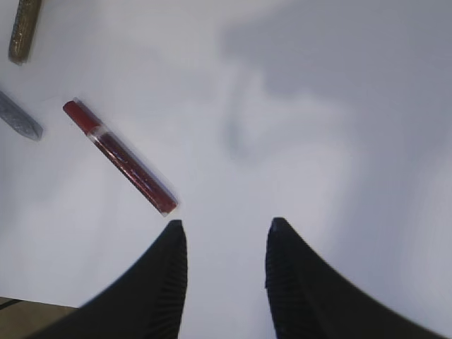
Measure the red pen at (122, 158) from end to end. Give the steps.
Actual span ~ 13.0 cm
Opposite edges: (68, 102), (172, 210)
Span in the image = sqrt((172 - 68)**2 + (210 - 102)**2) = 150 px
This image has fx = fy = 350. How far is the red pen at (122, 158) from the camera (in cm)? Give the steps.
Depth = focal length * actual span / span in the image = 350 * 13.0 / 150 = 30.3 cm
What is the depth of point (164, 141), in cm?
29.4
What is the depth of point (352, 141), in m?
0.252
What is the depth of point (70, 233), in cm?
34.1
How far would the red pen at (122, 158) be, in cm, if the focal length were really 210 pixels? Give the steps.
Depth = focal length * actual span / span in the image = 210 * 13.0 / 150 = 18.2 cm
